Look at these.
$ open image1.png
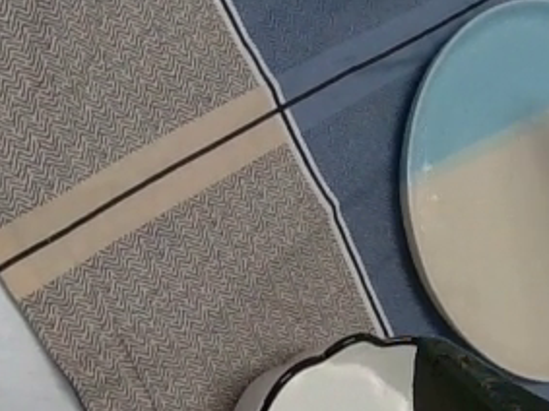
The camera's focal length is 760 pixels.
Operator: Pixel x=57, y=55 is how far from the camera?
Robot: 0.306 meters.
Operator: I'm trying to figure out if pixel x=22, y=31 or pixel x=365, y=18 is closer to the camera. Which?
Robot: Pixel x=22, y=31.
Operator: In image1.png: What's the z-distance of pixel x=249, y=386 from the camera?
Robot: 0.332 meters.
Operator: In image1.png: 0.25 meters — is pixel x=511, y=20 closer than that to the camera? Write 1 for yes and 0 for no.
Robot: 0
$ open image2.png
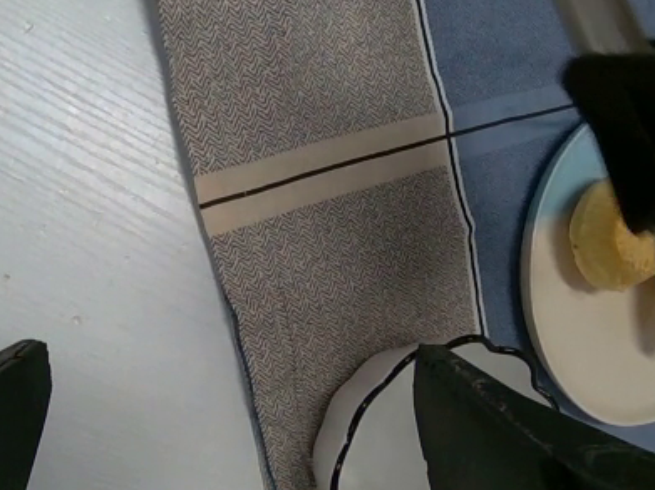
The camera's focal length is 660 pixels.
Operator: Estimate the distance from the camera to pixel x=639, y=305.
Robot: 0.445 meters.
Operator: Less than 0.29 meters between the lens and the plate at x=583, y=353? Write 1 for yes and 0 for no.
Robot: 0
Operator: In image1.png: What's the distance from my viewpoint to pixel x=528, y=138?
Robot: 0.429 meters.
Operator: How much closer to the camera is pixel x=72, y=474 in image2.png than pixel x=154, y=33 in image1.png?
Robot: 0.057 meters.
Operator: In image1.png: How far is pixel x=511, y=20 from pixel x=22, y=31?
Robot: 0.262 meters.
